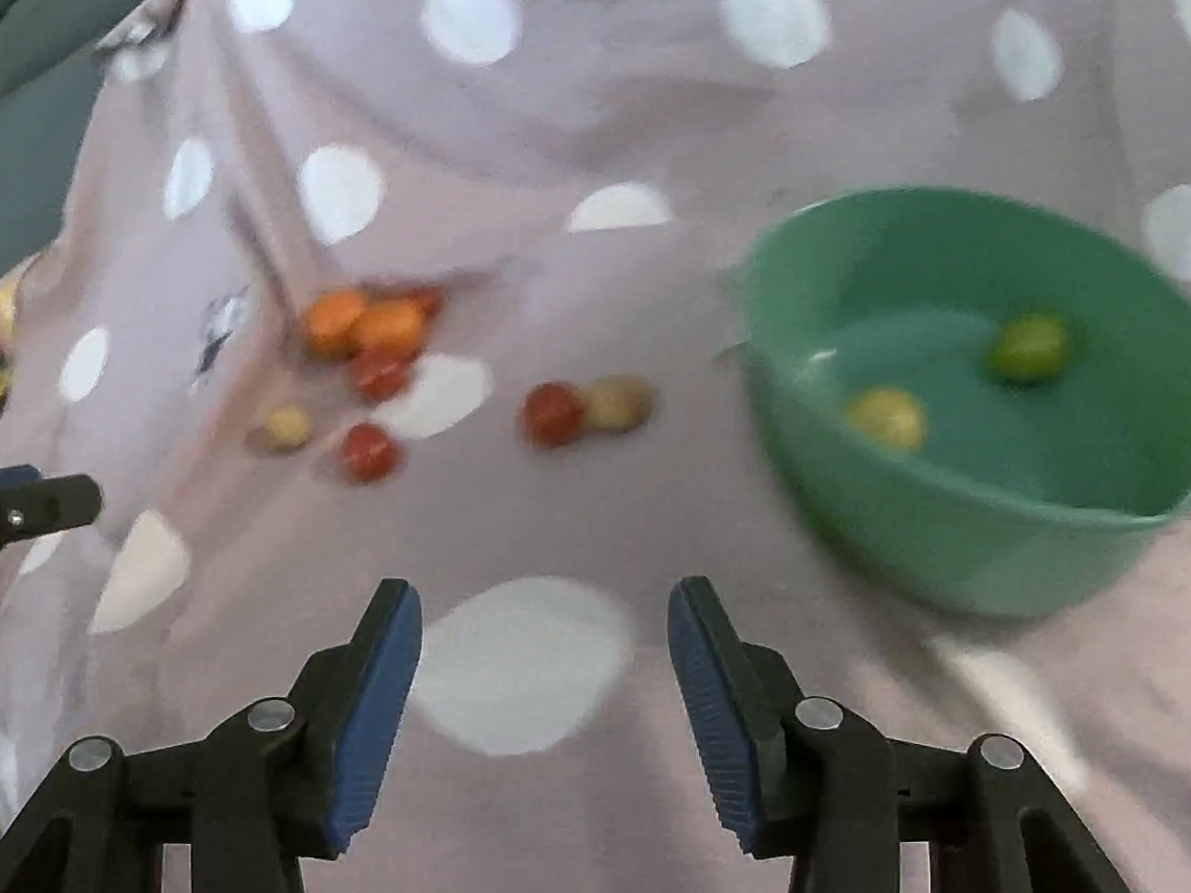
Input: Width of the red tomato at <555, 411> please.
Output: 2.9 centimeters
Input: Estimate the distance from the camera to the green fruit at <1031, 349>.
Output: 23.1 centimeters
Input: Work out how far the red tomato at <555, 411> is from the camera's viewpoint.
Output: 27.6 centimeters
